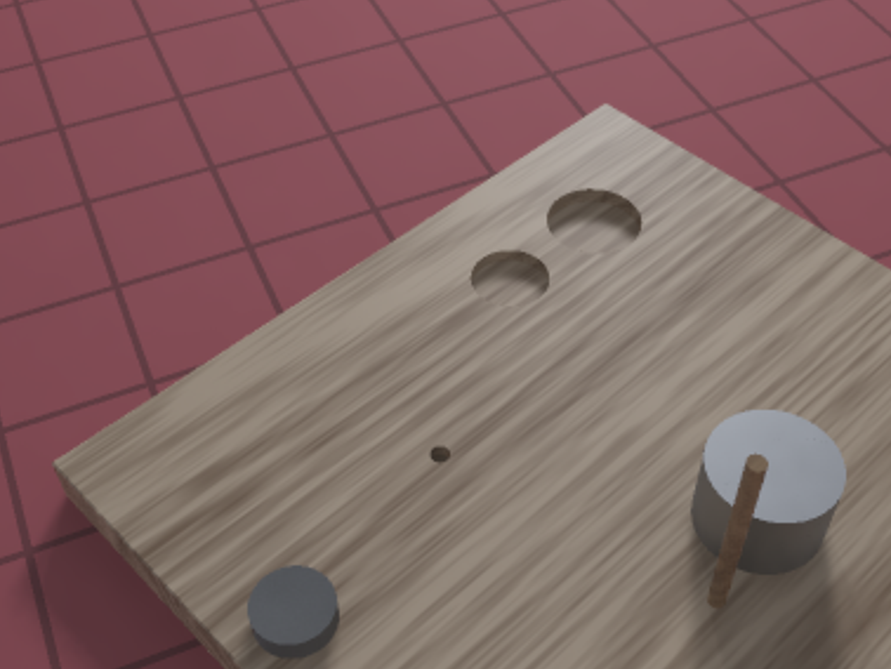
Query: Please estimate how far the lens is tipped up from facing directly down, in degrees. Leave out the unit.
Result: 42
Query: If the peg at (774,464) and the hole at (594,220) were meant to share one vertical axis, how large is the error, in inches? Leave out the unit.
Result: 4.5
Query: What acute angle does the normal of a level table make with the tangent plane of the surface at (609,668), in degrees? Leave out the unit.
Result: 90
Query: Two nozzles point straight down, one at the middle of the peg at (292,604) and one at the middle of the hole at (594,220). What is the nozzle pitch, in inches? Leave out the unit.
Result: 6.3
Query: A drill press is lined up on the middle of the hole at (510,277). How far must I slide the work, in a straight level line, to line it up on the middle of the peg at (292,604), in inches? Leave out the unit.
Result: 4.9
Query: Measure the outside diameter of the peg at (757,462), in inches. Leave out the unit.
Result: 0.2
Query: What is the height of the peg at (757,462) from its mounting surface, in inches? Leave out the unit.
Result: 2.2
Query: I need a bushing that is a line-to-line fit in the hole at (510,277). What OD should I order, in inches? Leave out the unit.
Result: 0.9
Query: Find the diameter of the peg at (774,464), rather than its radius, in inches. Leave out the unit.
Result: 1.3
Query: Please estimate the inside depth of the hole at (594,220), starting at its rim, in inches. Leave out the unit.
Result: 0.2
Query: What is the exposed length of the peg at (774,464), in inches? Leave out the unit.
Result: 0.9
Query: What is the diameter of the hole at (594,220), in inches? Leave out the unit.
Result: 1.2
